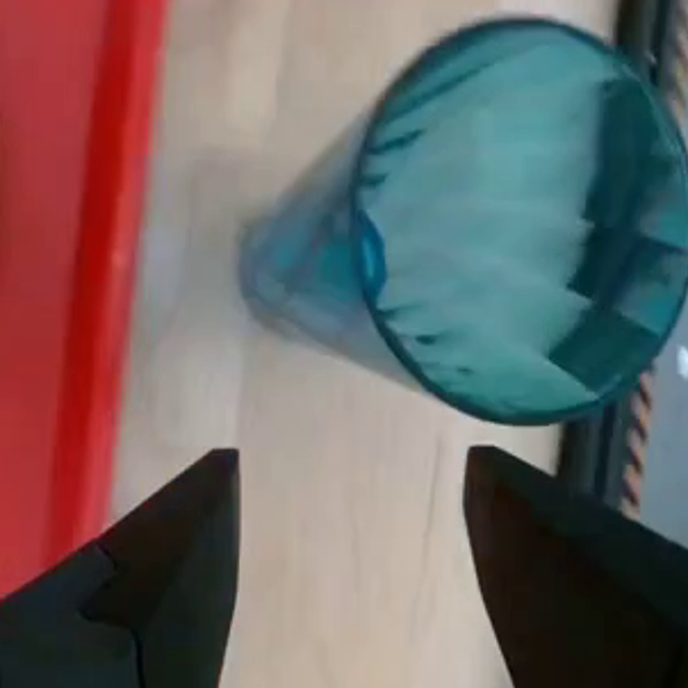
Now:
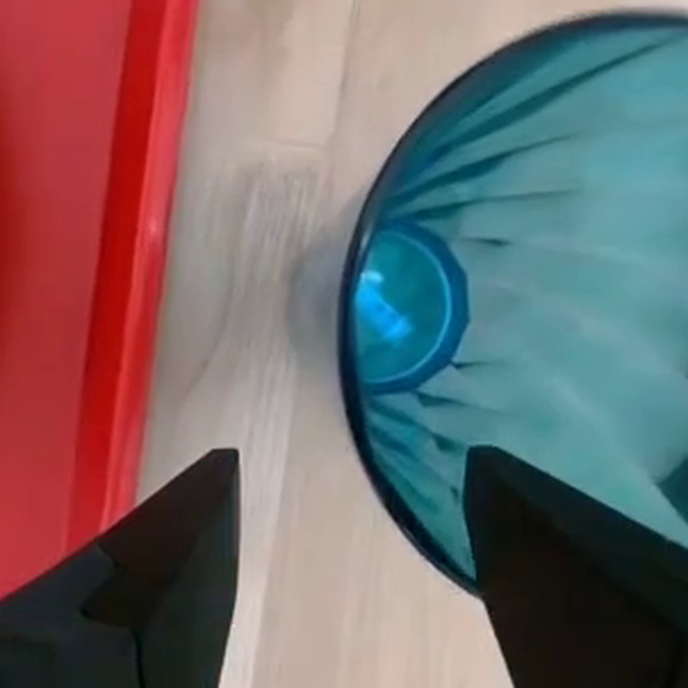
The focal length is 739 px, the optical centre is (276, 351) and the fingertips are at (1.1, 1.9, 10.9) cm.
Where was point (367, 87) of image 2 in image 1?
[300, 84]
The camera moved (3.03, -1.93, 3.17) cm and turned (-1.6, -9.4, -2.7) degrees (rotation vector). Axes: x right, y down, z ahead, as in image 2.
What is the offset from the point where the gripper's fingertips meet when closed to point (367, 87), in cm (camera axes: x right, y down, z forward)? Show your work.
Match in image 1: (300, 84)
Lens distortion: small
Corrected for the turn = (300, 84) rotated by (1.6, 9.4, 2.7) degrees = (438, 59)
Disparity in x = 438 − 367 = 71 px
Pixels from centre = 438 − 276 = 162 px
Depth = (focal length × move right − pixels from centre × move ahead) ÷ disparity = (739 × 3.03 − 162 × 3.17) ÷ 71 = (2239.17 − 513.54) ÷ 71 = 1725.63 ÷ 71 = 24.3 cm
Right of the camera = (x − centre x) × depth ÷ focal length = (367 − 276) × 24.3 ÷ 739 = 3.0 cm
Down from the camera = (y − centre y) × depth ÷ focal length = (87 − 351) × 24.3 ÷ 739 = -8.7 cm
Offset = (right, down, depth) − fingertips = (3.0, -8.7, 24.3) − (1.1, 1.9, 10.9) = (1.9, -10.6, 13.4) cm
Between the fingers? no
